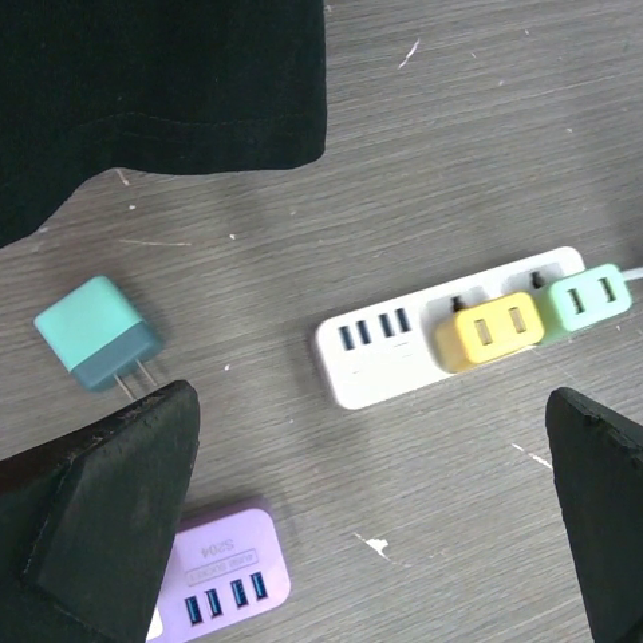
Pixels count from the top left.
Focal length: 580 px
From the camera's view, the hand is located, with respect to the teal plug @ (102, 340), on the right.
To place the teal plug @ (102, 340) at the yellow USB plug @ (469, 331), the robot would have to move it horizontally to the right in the image.
